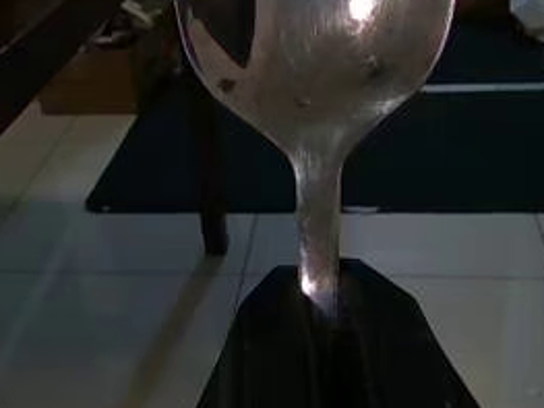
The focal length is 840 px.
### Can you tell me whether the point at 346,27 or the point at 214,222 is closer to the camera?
point at 346,27

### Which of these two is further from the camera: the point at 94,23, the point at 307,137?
point at 94,23

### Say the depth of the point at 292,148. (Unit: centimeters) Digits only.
12.5

